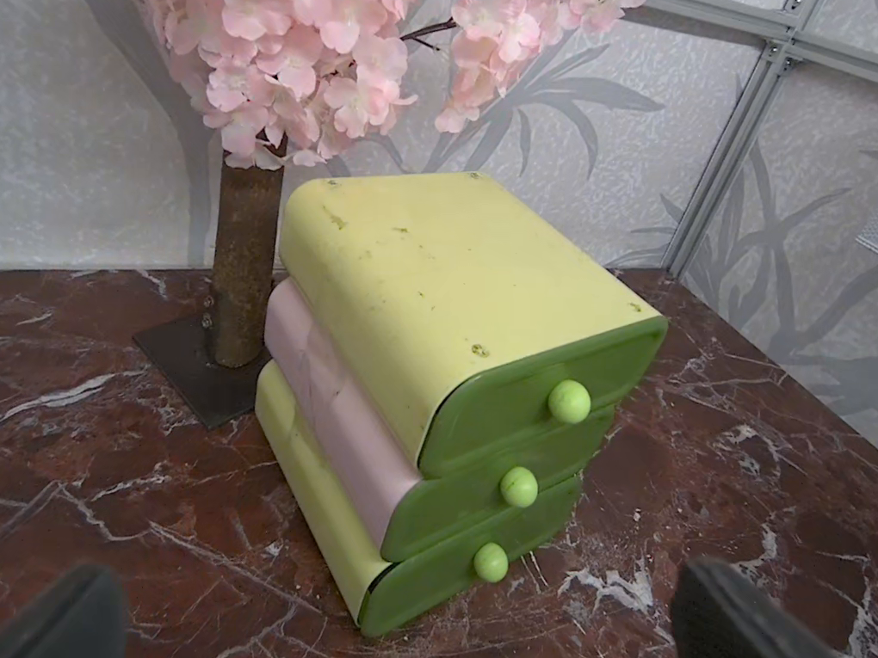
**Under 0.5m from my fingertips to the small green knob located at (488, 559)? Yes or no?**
yes

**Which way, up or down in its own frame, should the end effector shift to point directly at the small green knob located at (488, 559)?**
down

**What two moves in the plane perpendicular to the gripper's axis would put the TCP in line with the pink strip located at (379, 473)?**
left: 1cm, then down: 17cm

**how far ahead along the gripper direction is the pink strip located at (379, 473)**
about 19cm

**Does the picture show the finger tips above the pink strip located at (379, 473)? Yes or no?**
no

